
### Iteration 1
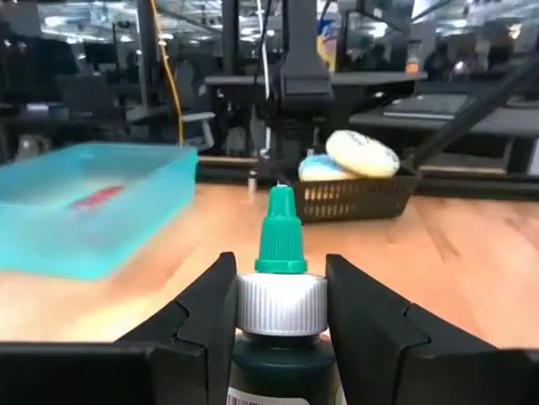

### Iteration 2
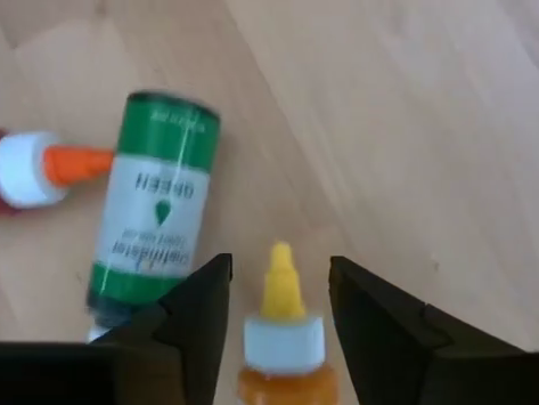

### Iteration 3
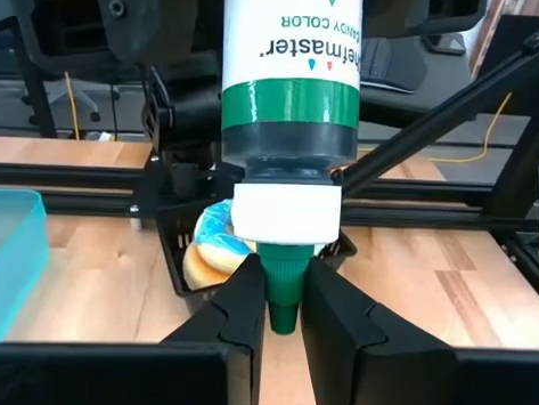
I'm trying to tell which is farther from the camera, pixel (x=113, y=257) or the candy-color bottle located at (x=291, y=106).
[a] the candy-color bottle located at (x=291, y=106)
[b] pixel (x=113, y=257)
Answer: [b] pixel (x=113, y=257)
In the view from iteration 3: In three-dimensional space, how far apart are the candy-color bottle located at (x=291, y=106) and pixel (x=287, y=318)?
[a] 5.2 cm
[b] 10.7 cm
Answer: [a] 5.2 cm
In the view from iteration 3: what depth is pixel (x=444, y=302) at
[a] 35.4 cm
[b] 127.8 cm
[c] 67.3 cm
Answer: [a] 35.4 cm
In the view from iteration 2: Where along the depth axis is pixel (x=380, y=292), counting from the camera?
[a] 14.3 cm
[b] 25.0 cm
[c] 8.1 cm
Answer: [c] 8.1 cm
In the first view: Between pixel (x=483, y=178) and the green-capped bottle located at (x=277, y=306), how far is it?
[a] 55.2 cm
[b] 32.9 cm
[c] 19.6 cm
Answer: [a] 55.2 cm
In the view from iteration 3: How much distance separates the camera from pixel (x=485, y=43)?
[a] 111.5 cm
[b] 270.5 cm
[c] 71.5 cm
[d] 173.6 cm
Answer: [b] 270.5 cm
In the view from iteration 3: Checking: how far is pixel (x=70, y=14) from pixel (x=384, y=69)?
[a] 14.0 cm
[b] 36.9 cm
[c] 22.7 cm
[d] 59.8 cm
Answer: [d] 59.8 cm
